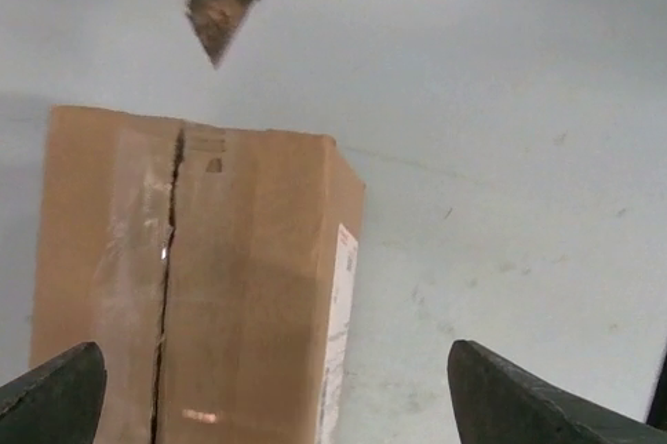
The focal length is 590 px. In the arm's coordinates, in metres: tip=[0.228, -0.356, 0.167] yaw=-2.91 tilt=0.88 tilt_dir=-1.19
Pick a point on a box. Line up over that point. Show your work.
Box: pixel (201, 217)
Where the gripper would land: (296, 336)
Offset right in the image ≈ -0.030 m
Offset up in the image ≈ 0.037 m
Image right, in the arm's axes = (cos(yaw), sin(yaw)) = (cos(-2.91), sin(-2.91)) = (-0.973, -0.230)
Image up, in the arm's axes = (-sin(yaw), cos(yaw)) = (0.230, -0.973)
Move = offset right × image right + offset up × image up = -0.030 × (-0.973, -0.230) + 0.037 × (0.230, -0.973) = (0.038, -0.029) m
New position = tip + move = (0.228, -0.356) + (0.038, -0.029) = (0.266, -0.385) m
Distance to move = √(0.038² + (-0.029)²) = 0.048 m
Already lined up (within 0.02 m)? 0.048 ≥ 0.02, so no
